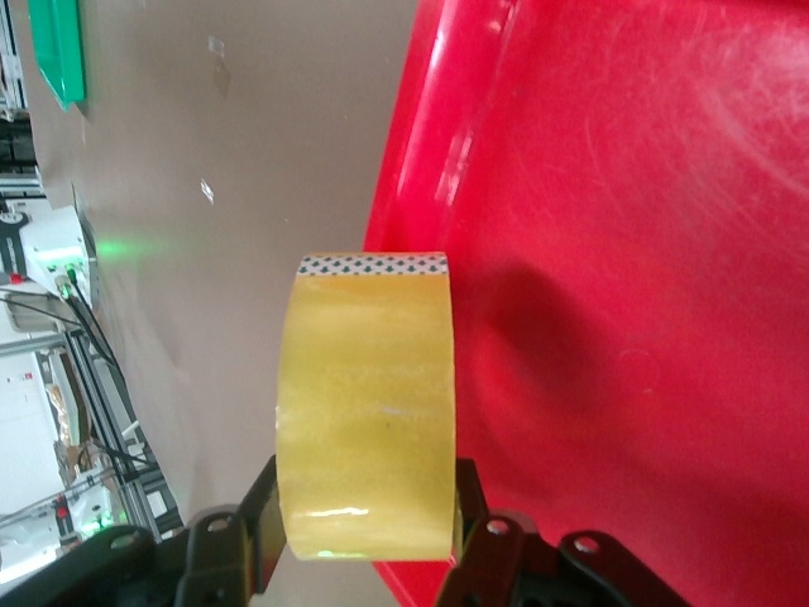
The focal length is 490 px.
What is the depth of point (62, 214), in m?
1.02
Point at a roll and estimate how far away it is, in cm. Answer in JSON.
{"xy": [367, 372], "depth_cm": 12.8}
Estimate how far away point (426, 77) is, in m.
0.20
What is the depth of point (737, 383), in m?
0.15
